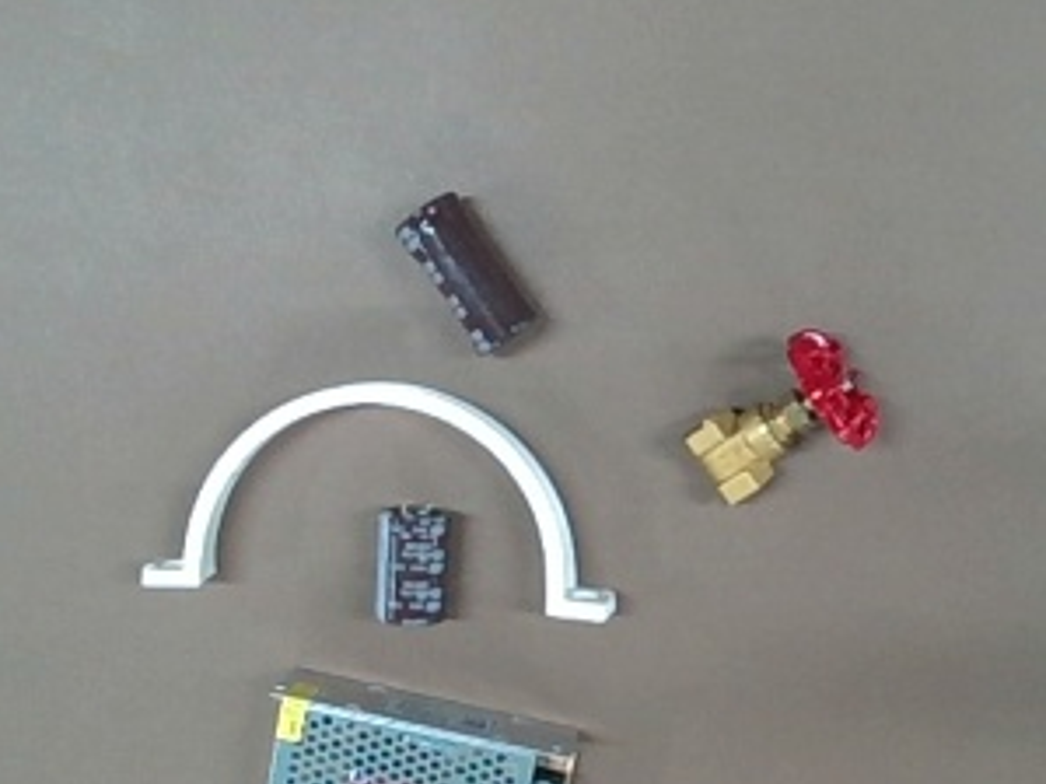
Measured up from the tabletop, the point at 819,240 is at 0 mm.
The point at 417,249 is 18 mm above the tabletop.
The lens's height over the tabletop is 571 mm.
